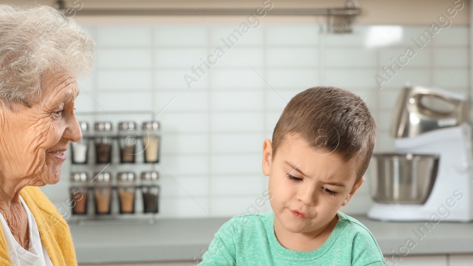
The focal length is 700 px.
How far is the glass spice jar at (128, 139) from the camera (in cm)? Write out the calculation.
Edges: (127, 121), (128, 163)
Real size ≈ 14.7 cm
Size in the image = √((128 − 127)² + (163 − 121)²) = 42 px
Distance = focal length × real size ÷ size in the image = 700 × 14.7 ÷ 42 = 245.0 cm
